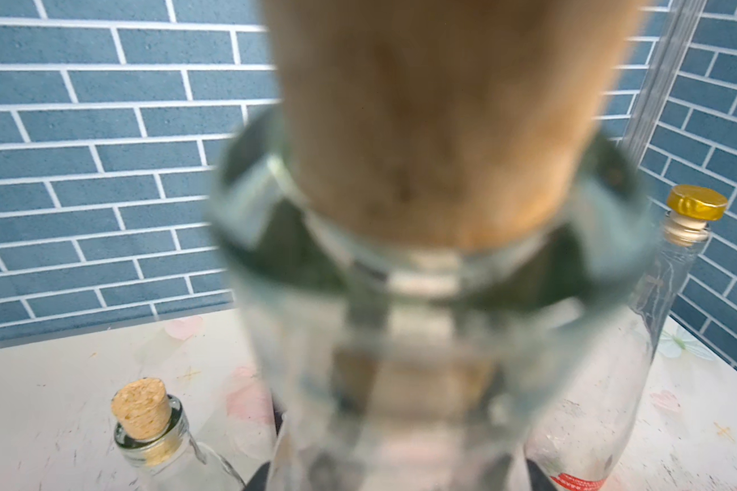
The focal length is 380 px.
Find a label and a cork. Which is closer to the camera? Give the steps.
Label: at (577, 485), depth ≈ 34.3 cm
Cork: at (139, 402), depth ≈ 17.9 cm
Compare the depths: 17.9 < 34.3
Closer to the camera: cork
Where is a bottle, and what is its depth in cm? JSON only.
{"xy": [189, 483], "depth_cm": 20.7}
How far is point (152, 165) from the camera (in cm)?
50.7
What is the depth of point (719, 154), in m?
0.598
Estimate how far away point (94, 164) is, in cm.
48.7
